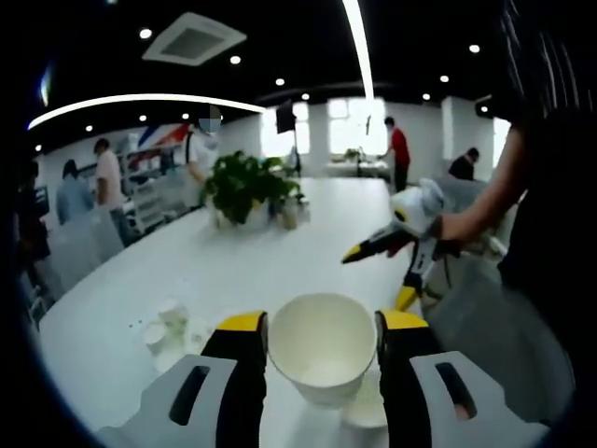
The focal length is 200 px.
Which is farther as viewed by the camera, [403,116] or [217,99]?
[403,116]

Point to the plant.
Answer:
(245, 187)

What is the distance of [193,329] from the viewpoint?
256 mm

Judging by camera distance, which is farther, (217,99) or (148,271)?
(217,99)

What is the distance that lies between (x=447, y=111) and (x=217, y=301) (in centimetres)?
514.7

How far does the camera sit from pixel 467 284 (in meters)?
0.26

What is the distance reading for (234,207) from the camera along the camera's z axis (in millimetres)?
685

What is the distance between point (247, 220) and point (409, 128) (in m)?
4.86

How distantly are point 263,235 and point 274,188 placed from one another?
18.7cm

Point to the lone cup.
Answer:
(365,408)

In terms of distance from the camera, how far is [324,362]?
0.10m

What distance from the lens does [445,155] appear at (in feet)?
12.43

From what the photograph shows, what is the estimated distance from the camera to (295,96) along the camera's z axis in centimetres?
446.0

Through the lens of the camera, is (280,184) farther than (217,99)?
No

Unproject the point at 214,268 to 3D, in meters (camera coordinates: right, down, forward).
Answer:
(-0.314, 0.122, 0.539)

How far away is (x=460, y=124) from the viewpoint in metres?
3.05

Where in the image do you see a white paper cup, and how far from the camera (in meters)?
[320,350], 0.111 meters

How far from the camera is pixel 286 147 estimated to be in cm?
475.6

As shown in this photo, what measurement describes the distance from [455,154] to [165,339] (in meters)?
4.88

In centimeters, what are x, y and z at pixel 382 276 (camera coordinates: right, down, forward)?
(16.8, 12.3, 47.8)
